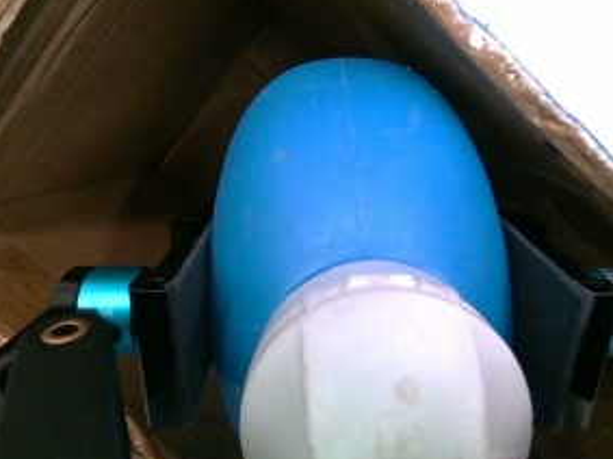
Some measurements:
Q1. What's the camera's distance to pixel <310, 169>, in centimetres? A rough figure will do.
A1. 8

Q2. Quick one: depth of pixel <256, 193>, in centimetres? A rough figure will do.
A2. 8

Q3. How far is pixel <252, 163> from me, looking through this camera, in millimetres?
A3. 87

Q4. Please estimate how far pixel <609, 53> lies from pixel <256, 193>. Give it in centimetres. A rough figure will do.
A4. 22

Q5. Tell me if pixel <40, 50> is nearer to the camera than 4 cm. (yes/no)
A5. No

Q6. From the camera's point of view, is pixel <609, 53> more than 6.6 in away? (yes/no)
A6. Yes

